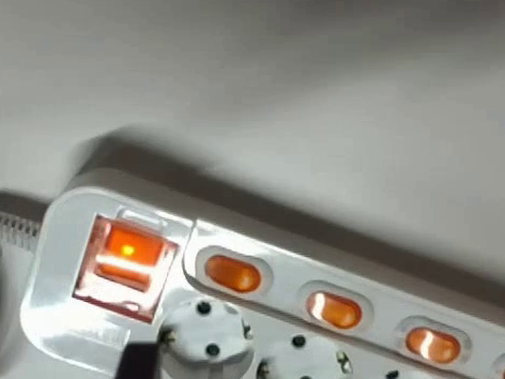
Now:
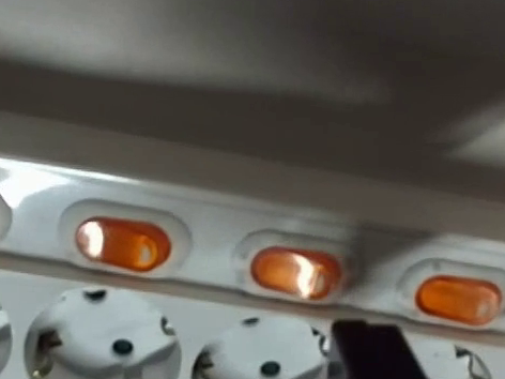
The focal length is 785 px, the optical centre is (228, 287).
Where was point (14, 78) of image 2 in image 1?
[270, 206]
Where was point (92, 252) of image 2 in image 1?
[315, 311]
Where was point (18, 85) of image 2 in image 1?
[271, 210]
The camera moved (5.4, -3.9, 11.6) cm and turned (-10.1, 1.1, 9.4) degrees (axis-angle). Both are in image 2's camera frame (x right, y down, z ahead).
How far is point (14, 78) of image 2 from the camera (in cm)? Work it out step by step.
Match in image 1: (270, 206)
Lens distortion: small
Without the rotation = (270, 206) rotated by (10.1, -1.1, -9.4) degrees = (230, 58)
Parallax in x = 230 - 14 = 216 px
Pixels from centre = 230 - 228 = 2 px
Depth = (focal length * move right - pixels from centre * move ahead) / parallax = (785 * 5.4 - 2 * 11.6) / 216 = (4239 - 23.2) / 216 = 4215.8 / 216 = 19.5 cm
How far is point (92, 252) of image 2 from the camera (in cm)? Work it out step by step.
Match in image 1: (315, 311)
Lens distortion: small
Without the rotation = (315, 311) rotated by (10.1, -1.1, -9.4) degrees = (292, 159)
Parallax in x = 292 - 92 = 200 px
Pixels from centre = 292 - 228 = 64 px
Depth = (focal length * move right - pixels from centre * move ahead) / parallax = (785 * 5.4 - 64 * 11.6) / 200 = (4239 - 742.4) / 200 = 3496.6 / 200 = 17.5 cm
